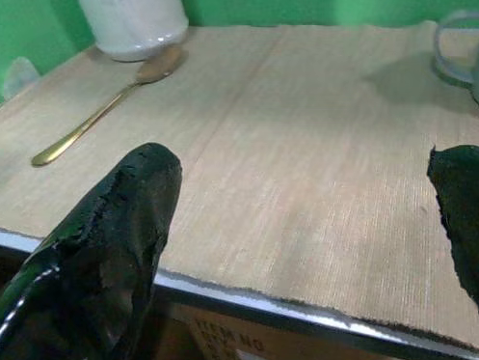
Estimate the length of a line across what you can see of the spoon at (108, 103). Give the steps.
Physical size ~ 18.0 cm
Edges: (31, 161), (179, 51)
Size in pixels = sqrt((179 - 31)**2 + (161 - 51)**2) = 184 px
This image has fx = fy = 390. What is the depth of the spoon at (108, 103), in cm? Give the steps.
Depth = focal length * physical size / size in pixels = 390 * 18.0 / 184 = 38.2 cm
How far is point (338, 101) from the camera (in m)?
0.34
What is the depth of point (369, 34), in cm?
42.4
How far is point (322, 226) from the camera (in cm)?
24.1
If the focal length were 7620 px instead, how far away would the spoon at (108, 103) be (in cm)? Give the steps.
Depth = focal length * physical size / size in pixels = 7620 * 18.0 / 184 = 745.4 cm
